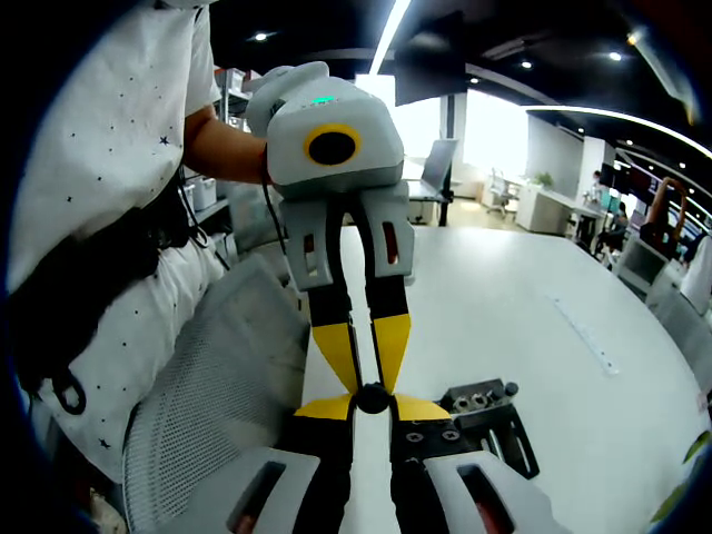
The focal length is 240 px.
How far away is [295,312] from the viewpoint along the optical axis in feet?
1.322

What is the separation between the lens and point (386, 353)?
0.127 meters

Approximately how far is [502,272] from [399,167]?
597 millimetres

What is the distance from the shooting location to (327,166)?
0.355 ft

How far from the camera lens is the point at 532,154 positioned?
3.727m

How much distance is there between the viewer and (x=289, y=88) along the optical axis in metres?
0.088

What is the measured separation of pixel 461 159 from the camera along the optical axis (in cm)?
405.4

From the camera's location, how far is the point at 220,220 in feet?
6.395

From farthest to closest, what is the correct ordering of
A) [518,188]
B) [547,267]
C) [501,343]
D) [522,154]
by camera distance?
[522,154]
[518,188]
[547,267]
[501,343]

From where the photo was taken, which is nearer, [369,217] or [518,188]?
[369,217]

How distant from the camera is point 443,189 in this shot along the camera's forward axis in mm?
971

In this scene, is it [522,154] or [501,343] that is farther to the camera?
[522,154]

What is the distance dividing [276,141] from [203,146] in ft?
0.876

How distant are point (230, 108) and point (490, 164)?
4729 mm

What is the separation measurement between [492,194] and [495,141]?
128.8cm

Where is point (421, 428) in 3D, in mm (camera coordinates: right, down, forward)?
(20, 54, 75)

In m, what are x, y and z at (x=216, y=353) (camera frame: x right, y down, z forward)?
(-0.185, 0.085, 0.239)

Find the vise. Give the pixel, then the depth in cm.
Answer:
[481,413], 22.5 cm
